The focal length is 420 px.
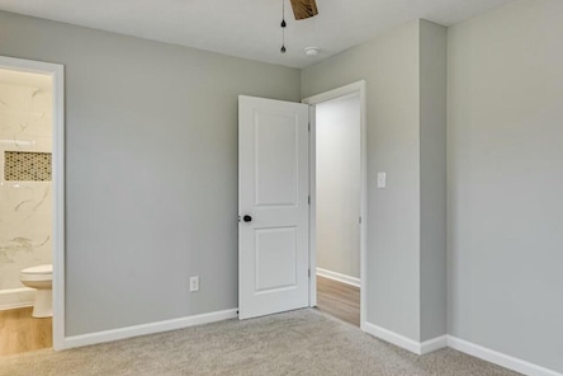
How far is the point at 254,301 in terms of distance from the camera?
3.70 m

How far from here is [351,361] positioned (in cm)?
278

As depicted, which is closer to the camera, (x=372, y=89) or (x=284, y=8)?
(x=284, y=8)

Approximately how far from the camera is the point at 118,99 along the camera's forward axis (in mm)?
3238

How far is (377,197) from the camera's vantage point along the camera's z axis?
3309 millimetres

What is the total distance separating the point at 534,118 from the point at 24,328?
417 centimetres

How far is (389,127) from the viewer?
3.20 m

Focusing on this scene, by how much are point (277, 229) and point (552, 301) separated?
216 centimetres

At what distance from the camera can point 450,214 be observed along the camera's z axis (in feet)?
10.1

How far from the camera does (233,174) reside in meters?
3.77

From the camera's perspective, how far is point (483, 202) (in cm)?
288

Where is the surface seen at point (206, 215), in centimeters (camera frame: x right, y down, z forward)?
(-65, 24, 361)

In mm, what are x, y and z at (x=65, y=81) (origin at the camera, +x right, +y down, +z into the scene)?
(-1551, -757, 3055)

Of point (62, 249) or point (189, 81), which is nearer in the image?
point (62, 249)

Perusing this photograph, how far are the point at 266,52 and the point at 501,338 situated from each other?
2854mm

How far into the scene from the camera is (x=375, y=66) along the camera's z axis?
11.0ft

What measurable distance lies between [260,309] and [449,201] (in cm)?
184

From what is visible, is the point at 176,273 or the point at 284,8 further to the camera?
the point at 176,273

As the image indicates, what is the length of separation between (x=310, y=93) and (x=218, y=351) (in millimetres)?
2459

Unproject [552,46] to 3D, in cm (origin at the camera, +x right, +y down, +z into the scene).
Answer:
(160, -83, 254)

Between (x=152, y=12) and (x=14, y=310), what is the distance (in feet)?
10.6
